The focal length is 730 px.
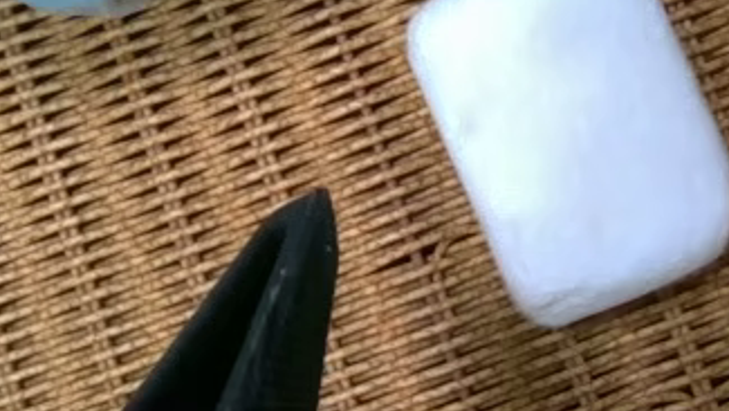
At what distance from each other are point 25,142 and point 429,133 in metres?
0.110

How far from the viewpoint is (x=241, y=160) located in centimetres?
20.5

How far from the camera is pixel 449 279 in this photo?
193mm

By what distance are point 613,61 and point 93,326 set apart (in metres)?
0.153

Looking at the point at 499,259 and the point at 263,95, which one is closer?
the point at 499,259

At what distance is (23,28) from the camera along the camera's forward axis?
218 mm

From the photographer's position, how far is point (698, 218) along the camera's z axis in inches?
5.76

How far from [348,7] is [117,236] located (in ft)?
0.290

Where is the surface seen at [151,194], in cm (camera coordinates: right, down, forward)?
(-5.7, -0.3, 21.1)

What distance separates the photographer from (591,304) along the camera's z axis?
154 millimetres

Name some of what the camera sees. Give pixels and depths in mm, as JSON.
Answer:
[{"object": "white soap bar", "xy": [570, 120], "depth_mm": 153}]

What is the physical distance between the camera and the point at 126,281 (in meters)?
0.208

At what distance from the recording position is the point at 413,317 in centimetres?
19.4

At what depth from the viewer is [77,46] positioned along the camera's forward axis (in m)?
0.215

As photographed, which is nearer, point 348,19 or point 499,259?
point 499,259

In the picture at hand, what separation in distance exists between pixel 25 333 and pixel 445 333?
0.372 feet

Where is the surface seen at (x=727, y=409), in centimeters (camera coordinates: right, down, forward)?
(9.6, 5.4, 17.7)
